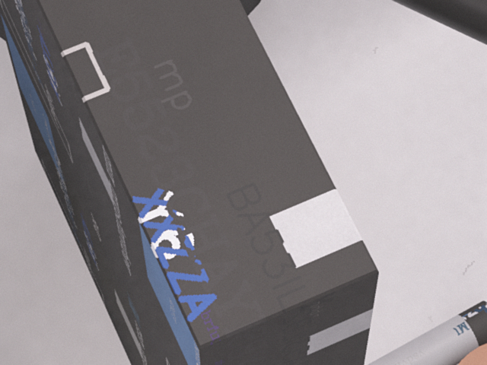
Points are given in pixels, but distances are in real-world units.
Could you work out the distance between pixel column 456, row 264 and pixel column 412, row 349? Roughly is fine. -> 5 centimeters.
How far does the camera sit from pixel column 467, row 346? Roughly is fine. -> 80 centimeters.
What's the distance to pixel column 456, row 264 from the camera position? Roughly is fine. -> 83 centimeters.
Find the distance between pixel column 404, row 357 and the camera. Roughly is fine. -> 80 centimeters.
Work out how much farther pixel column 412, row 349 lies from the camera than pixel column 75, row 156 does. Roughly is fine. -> 14 centimeters.
